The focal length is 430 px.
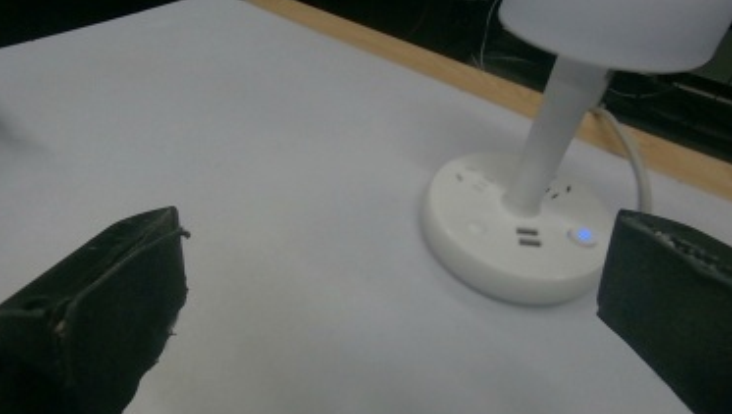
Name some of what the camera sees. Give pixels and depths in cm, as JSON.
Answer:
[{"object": "white desk lamp", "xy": [554, 159], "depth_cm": 24.0}]

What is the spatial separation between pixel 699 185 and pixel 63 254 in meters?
0.50

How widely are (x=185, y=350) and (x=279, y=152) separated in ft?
0.57

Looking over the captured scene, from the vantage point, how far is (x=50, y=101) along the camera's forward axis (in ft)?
1.20

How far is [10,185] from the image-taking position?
0.29 metres

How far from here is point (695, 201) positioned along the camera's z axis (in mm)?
343

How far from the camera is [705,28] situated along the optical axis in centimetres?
16.5

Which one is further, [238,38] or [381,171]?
[238,38]

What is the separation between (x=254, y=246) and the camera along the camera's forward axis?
270mm

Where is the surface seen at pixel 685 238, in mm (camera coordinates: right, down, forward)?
(55, 5, 75)

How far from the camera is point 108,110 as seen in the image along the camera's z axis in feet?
1.19

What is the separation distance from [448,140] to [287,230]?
169 millimetres

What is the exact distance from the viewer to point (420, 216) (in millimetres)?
302

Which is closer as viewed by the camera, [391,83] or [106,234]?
[106,234]

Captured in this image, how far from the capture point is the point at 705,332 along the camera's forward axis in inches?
2.73

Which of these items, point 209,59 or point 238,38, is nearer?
point 209,59

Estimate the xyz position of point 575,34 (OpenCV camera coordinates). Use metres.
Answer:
(0.082, -0.068, 0.168)

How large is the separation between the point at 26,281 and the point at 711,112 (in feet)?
7.55
